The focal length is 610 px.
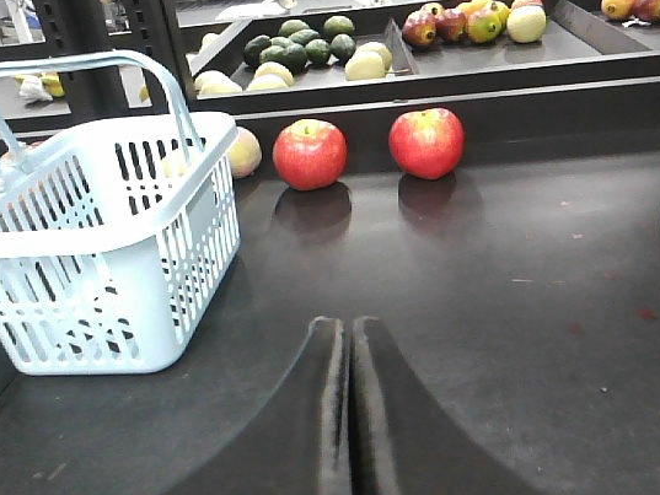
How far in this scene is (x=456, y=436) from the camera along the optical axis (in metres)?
0.079

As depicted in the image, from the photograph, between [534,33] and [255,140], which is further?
[534,33]

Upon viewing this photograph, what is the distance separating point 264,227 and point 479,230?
0.255 meters

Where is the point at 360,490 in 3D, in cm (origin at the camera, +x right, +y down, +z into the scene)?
(0.5, 3.7, 9.7)

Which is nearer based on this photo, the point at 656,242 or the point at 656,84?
the point at 656,242

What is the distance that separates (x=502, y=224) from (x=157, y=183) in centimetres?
39.1

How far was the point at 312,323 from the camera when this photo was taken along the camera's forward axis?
540 mm

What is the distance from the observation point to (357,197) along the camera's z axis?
782mm

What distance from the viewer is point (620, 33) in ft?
3.696

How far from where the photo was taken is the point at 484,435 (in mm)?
427

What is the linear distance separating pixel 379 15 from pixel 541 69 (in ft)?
2.511

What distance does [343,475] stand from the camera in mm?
107

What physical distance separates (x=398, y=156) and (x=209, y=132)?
0.847 ft

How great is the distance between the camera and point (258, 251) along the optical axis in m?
0.695

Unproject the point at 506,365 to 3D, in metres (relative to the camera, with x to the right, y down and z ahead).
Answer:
(0.139, 0.093, 0.482)

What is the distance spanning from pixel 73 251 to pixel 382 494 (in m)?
0.413

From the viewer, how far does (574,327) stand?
50.9 centimetres

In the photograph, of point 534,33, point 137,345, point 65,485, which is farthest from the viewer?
point 534,33

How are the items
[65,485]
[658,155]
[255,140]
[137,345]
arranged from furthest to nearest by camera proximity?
[255,140], [658,155], [137,345], [65,485]

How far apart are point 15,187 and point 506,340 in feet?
1.511

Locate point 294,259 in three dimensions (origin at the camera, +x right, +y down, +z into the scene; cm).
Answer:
(-3.9, 1.4, 66.6)

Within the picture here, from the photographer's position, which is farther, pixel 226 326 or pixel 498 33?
pixel 498 33

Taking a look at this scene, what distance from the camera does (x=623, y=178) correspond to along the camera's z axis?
730 mm
